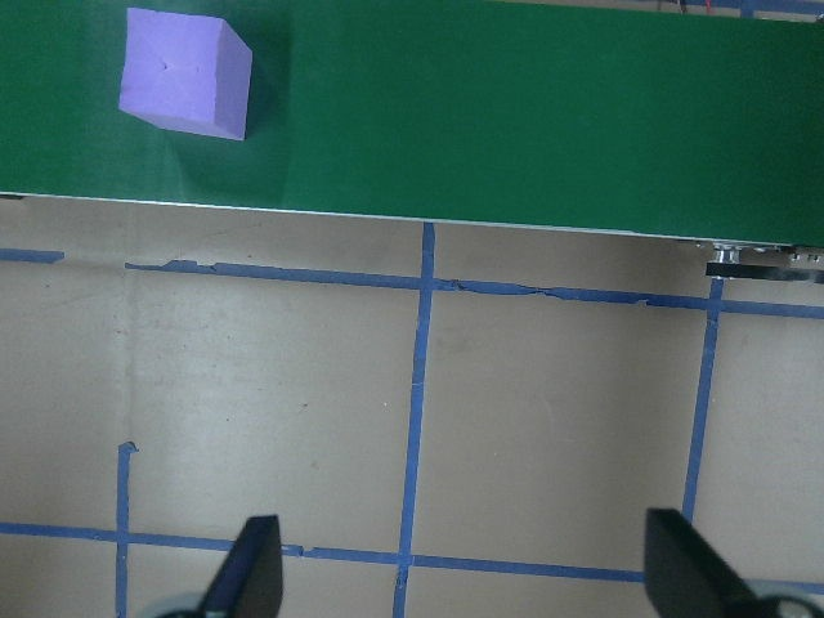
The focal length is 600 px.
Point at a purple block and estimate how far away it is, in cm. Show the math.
Position in the image: (186, 74)
Edges: (124, 67), (249, 81)
Size in pixels = √((249 − 124)² + (81 − 67)²) = 126 px
Physical size ≈ 7.7 cm
Depth = focal length × physical size ÷ size in pixels = 600 × 7.7 ÷ 126 = 36.7 cm
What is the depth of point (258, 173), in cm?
41.7
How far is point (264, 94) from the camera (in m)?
0.413
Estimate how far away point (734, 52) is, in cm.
40.5
